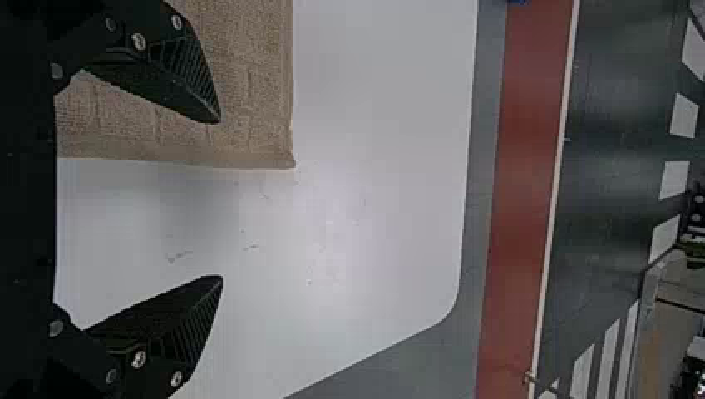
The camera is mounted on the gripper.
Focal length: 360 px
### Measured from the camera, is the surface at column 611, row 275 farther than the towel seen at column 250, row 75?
Yes

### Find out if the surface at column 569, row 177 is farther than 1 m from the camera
Yes

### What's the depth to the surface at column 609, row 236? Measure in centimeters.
Around 375.3 cm

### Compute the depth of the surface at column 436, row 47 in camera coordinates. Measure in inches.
Around 14.4 in

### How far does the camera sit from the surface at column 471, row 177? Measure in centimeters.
Around 188.2 cm

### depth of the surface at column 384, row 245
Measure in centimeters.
Around 35.6 cm

